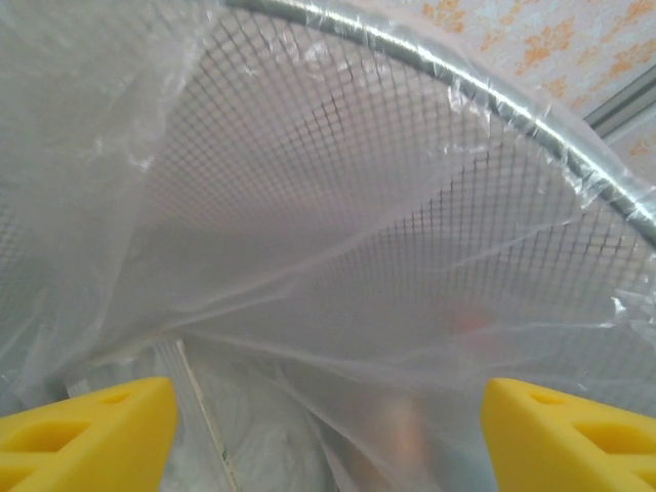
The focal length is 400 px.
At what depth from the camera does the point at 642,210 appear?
0.333 ft

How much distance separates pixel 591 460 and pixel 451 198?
0.087 metres

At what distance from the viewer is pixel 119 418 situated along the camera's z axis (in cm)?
6.8

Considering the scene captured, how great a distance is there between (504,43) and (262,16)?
0.368 m

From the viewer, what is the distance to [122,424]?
0.222 ft

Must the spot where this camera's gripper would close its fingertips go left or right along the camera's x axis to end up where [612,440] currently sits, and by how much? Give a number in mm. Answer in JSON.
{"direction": "right", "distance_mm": 52}

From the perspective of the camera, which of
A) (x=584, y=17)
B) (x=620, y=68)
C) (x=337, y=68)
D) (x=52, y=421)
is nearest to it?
(x=52, y=421)

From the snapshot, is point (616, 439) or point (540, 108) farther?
point (540, 108)

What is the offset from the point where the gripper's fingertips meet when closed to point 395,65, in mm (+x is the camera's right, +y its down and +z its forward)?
(16, -79, 4)

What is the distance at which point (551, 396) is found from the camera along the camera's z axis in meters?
0.082

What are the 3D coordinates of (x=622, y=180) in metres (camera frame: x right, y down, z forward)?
(0.077, -0.017, 0.102)

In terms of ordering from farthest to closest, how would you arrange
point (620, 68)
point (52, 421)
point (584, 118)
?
1. point (584, 118)
2. point (620, 68)
3. point (52, 421)

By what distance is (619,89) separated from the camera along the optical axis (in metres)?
0.506

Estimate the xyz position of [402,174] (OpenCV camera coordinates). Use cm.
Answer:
(2.6, -2.4, 13.1)

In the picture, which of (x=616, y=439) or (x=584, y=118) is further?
(x=584, y=118)

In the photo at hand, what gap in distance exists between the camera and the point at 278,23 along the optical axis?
0.090m

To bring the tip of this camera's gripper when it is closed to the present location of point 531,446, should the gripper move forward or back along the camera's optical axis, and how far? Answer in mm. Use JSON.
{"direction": "back", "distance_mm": 17}

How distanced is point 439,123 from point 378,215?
48 millimetres

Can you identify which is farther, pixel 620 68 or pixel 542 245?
pixel 620 68

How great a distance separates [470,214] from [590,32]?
0.391 m

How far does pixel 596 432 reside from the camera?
0.237 ft

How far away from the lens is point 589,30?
39.0 cm

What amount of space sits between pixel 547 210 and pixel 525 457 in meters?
0.071

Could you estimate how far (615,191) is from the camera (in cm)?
10.3

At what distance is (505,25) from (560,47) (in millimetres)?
91

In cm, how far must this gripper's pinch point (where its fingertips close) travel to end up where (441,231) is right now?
7.7

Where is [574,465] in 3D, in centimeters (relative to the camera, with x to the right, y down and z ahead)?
(4.1, 3.5, 6.5)
